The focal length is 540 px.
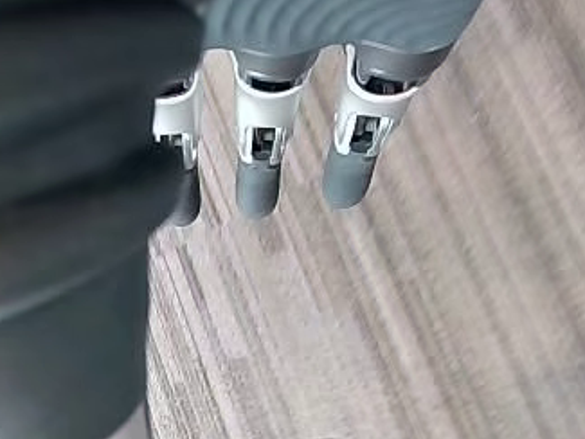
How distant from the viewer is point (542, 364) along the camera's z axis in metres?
0.546

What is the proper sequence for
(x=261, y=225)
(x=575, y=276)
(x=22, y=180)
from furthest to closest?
(x=261, y=225)
(x=575, y=276)
(x=22, y=180)

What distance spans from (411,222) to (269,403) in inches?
10.75

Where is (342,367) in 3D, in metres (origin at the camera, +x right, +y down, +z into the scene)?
(0.057, 0.169, 0.616)

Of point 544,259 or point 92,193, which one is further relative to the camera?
point 544,259

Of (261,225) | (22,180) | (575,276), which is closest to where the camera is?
(22,180)

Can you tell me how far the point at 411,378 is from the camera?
0.589 metres

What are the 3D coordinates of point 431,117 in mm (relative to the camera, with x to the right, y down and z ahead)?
(140, -102, 594)

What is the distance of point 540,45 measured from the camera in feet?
1.840

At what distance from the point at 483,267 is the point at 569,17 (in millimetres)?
242

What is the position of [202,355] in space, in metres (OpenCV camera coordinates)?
(-0.116, 0.178, 0.689)

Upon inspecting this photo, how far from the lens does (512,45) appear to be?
57.1 cm

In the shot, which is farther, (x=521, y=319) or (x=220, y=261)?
(x=220, y=261)

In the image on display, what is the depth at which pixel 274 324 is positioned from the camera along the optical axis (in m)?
0.650

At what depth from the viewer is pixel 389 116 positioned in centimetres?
15.0

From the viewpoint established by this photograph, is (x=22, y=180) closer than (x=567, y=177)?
Yes

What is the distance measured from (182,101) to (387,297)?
49.3 cm

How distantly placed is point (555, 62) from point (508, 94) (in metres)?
0.045

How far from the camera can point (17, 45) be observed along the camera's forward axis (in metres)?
0.042

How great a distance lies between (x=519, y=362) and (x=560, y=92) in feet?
0.844

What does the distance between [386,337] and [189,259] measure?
26.6 centimetres

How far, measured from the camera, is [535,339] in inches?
21.64

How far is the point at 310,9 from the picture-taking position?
0.286 feet
